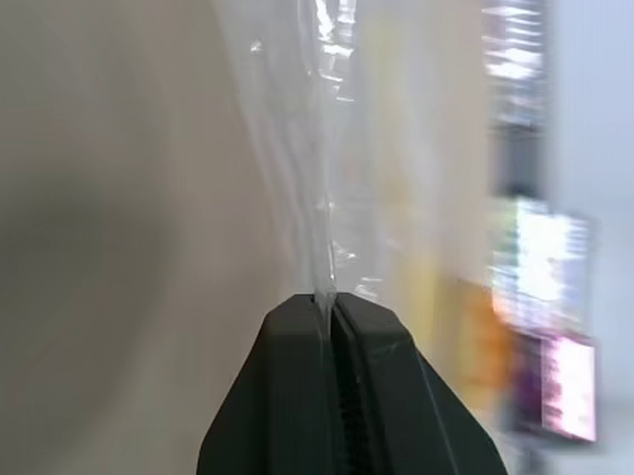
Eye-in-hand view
how far is point <352, 401> from point <298, 367> in real life
(Unit: inches)
approximately 0.3 in
How far is point <391, 435> to point <323, 385>? (Unit: inches)
approximately 0.4 in
the depth at point <391, 435>? (Unit: inches)
approximately 2.5 in
what's the real distance point <280, 397> to point <260, 373>
(Unit: inches)
approximately 0.3 in
please estimate depth for point <323, 385>
(Unit: inches)
approximately 2.7 in
What's the depth to point <310, 419>? (Unit: inches)
approximately 2.5 in
i need the depth for point <280, 397>
(Unit: inches)
approximately 2.6 in
